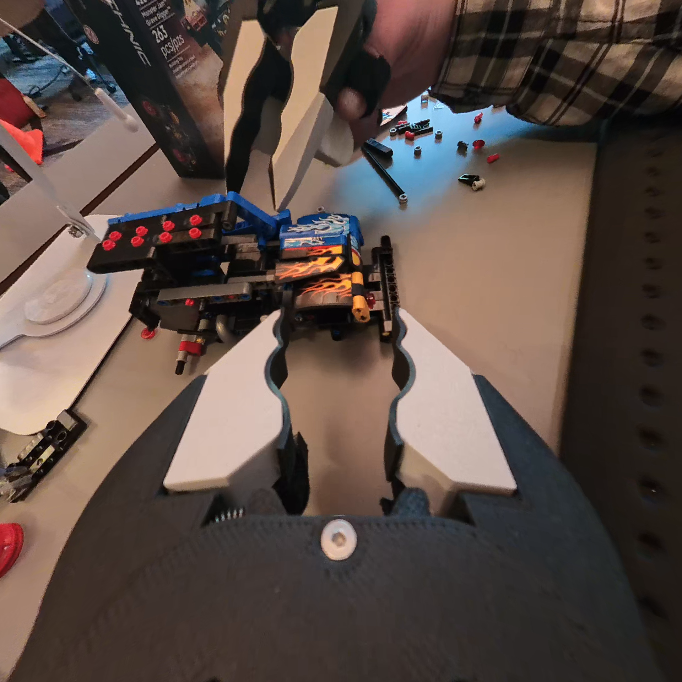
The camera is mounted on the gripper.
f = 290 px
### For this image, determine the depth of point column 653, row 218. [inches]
Looks like 7.1 inches.

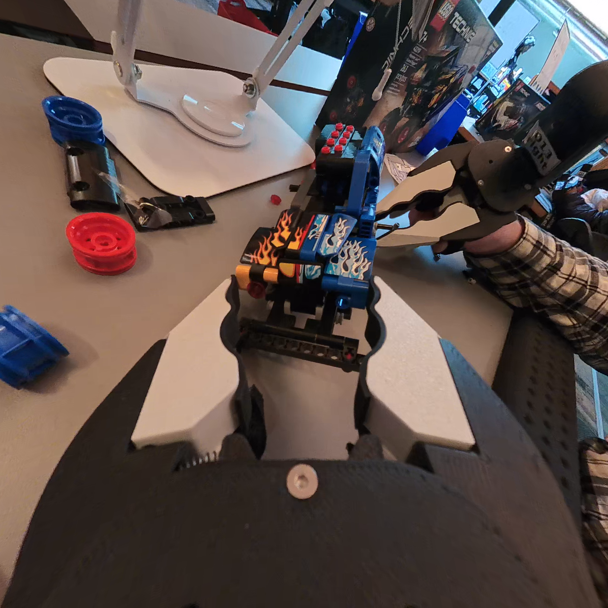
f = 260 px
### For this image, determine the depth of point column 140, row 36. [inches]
Looks like 11.5 inches.

